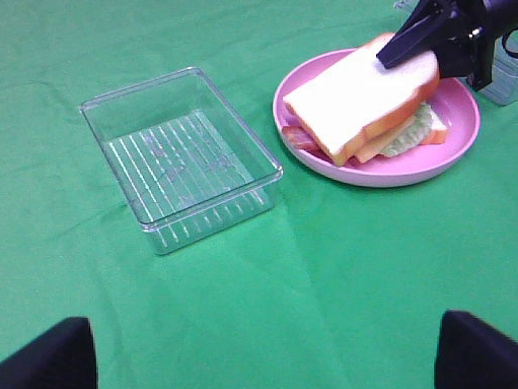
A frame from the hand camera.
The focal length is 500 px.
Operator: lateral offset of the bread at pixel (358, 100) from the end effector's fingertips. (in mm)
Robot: 94 millimeters to the right
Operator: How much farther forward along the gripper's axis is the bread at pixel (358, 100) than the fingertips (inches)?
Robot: Approx. 14.8 inches
